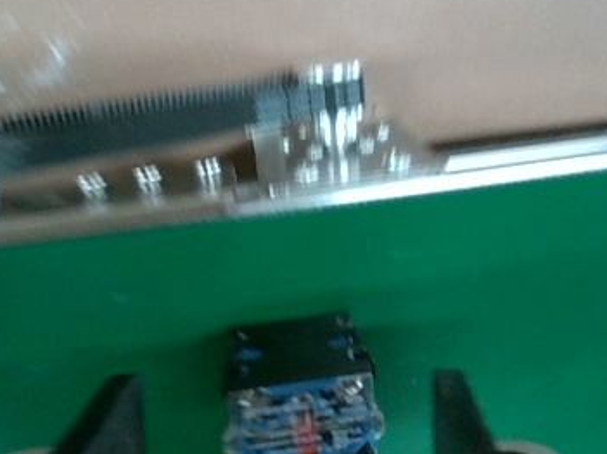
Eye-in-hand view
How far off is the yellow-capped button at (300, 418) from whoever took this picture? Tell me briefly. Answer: Looks like 16 cm.
